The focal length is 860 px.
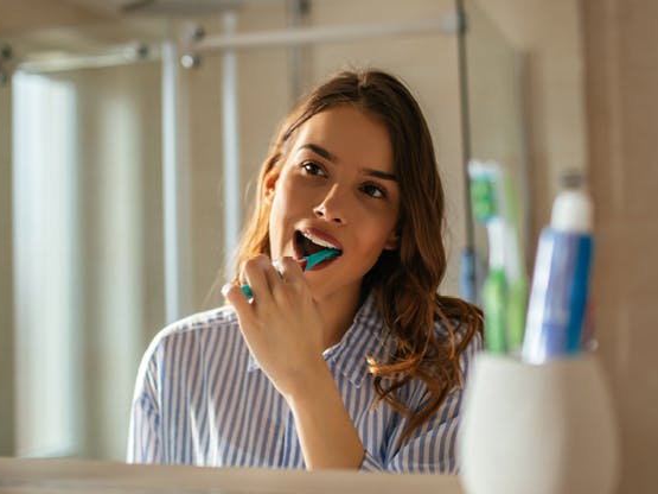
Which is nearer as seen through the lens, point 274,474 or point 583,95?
point 583,95

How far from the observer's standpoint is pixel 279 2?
2.87 feet

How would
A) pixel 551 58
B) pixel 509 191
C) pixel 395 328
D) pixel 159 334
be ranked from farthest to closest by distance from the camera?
pixel 159 334
pixel 395 328
pixel 551 58
pixel 509 191

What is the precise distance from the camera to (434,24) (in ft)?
2.47

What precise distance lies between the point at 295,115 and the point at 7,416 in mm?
411

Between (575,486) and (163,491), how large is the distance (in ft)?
0.93

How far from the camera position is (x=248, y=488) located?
0.54m

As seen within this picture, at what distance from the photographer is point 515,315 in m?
0.41

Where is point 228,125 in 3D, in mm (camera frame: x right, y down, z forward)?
(-97, -117, 826)

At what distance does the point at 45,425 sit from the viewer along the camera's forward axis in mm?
819

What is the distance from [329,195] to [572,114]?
161 mm

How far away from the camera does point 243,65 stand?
88cm

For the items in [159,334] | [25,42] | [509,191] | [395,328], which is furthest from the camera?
[25,42]

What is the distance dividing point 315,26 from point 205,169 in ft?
0.58

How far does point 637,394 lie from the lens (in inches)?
17.3

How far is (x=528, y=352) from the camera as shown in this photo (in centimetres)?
38

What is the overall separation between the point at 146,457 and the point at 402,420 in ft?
0.64

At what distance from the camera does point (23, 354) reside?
94 centimetres

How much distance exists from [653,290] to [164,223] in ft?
1.94

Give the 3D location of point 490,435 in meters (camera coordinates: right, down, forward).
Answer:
(0.07, 0.08, 0.38)

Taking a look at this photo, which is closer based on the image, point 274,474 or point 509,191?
point 509,191

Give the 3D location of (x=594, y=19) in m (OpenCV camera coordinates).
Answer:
(0.14, -0.12, 0.45)

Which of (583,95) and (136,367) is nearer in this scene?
(583,95)
